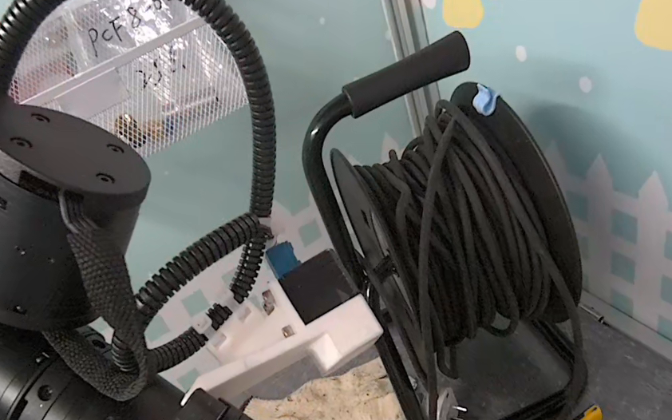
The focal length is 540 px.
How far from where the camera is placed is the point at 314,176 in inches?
17.87

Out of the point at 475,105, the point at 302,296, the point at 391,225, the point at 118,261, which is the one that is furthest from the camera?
the point at 475,105

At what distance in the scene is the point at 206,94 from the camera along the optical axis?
1.632 feet

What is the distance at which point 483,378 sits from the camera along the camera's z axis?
1.841ft

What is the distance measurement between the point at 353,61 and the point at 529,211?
0.360m

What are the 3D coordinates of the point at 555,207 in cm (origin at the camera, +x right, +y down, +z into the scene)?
(17.0, 0.0, 42.0)

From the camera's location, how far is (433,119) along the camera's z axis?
488 millimetres

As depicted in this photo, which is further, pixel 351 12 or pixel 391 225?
pixel 351 12

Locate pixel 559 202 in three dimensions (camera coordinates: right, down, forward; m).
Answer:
(0.171, -0.003, 0.416)

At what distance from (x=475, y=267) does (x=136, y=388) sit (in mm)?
301

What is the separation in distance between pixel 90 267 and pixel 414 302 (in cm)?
27.8

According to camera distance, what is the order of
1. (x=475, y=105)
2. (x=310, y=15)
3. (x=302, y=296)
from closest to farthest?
(x=302, y=296) → (x=475, y=105) → (x=310, y=15)

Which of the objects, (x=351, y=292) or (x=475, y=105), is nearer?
(x=351, y=292)

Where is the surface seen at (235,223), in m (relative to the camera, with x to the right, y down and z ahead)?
(-0.041, 0.006, 0.217)

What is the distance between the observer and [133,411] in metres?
0.202

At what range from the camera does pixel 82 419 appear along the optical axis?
19.6cm

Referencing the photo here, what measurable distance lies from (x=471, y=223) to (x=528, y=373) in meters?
0.211

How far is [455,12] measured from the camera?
25.93 inches

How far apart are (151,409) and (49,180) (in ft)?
0.291

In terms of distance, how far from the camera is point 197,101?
0.493m

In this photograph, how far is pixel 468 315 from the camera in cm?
44.6

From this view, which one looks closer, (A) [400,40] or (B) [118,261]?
(B) [118,261]

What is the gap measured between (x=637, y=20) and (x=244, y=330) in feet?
1.329
